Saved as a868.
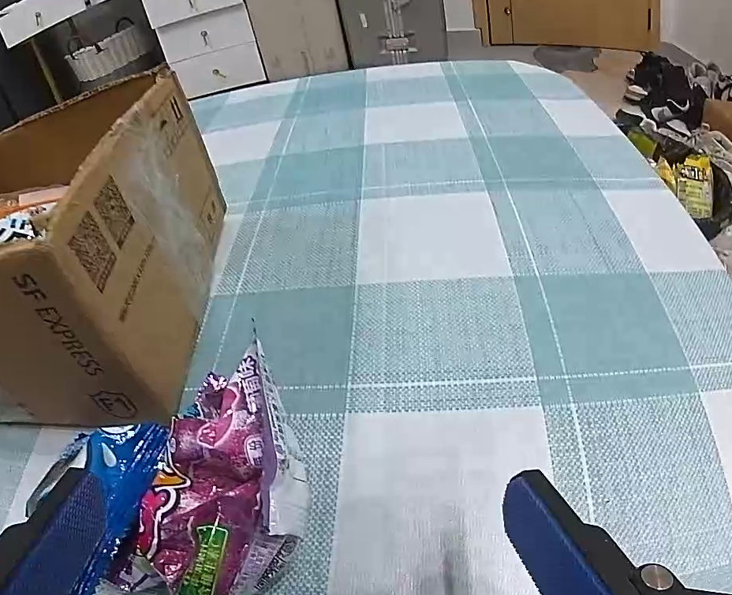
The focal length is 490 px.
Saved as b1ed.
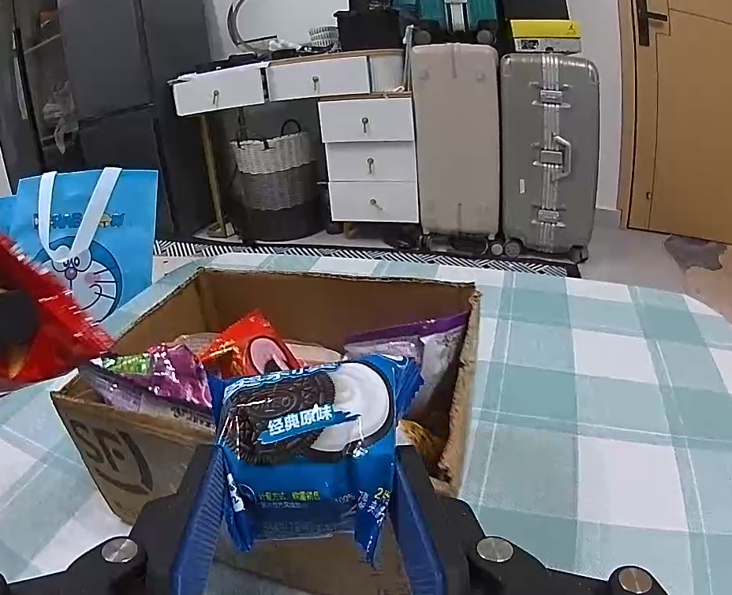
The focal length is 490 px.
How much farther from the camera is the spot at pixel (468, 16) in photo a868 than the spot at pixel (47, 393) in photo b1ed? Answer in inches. 58.5in
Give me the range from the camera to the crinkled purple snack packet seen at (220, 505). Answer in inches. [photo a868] 4.4in
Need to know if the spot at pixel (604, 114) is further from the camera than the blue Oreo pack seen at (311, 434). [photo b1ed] yes
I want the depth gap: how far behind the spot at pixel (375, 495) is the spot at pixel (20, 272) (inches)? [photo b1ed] 1.1in
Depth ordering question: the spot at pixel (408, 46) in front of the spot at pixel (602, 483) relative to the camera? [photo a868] no
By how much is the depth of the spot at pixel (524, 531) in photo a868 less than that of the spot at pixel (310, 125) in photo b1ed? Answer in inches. 82.9in
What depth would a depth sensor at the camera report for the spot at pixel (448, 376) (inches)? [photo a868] 7.5in
